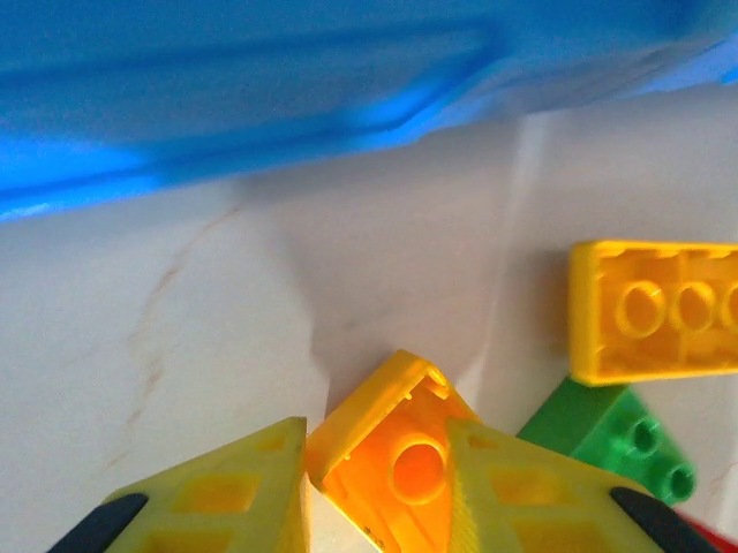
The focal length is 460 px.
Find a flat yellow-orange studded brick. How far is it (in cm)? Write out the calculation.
Pixel: (652, 311)
Endpoints: (653, 242), (653, 379)
Size in pixels = 379 - 242 = 137 px
True size ≈ 3.2 cm
Depth = focal length * true size / size in pixels = 460 * 3.2 / 137 = 10.7 cm
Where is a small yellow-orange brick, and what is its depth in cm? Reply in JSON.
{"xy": [392, 467], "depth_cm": 9.1}
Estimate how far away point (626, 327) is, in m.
0.103
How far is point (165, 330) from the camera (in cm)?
9.6
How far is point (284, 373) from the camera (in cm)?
10.3
